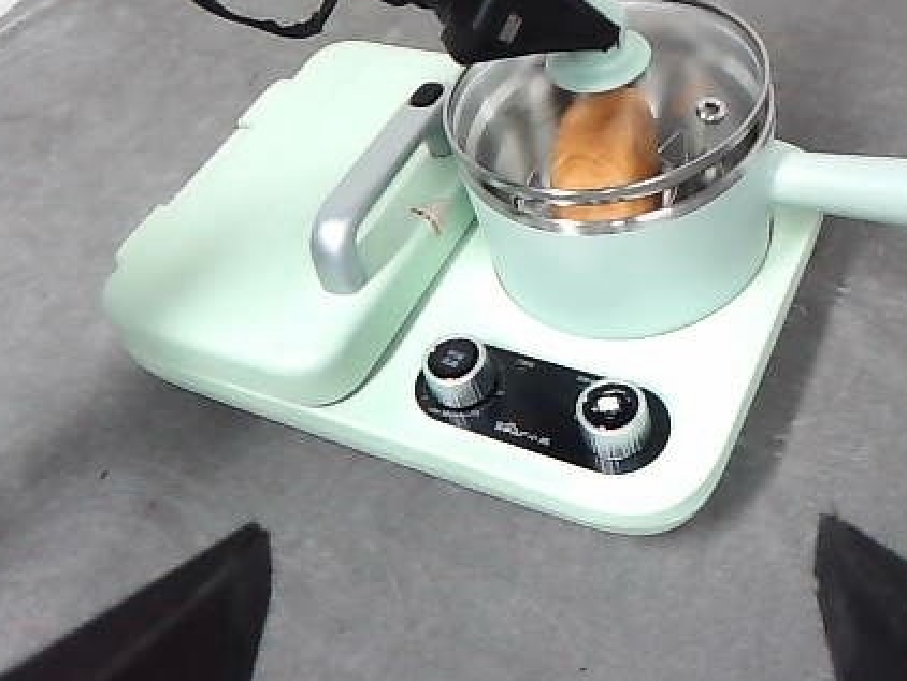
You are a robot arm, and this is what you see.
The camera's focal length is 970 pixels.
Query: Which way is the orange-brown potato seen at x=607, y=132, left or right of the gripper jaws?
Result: Compared with the jaws, the orange-brown potato seen at x=607, y=132 is off to the right.
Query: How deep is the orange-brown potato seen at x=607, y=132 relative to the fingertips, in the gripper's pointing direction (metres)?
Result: The axial distance from the jaws to the orange-brown potato seen at x=607, y=132 is 0.361 metres.
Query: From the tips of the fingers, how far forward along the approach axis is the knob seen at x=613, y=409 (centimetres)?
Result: The along-axis distance from the fingertips to the knob seen at x=613, y=409 works out to 29.7 centimetres.
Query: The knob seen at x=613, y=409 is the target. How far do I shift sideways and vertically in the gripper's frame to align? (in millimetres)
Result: Aligning the claw with the knob seen at x=613, y=409 in the gripper frame takes 33 millimetres right and 127 millimetres down.
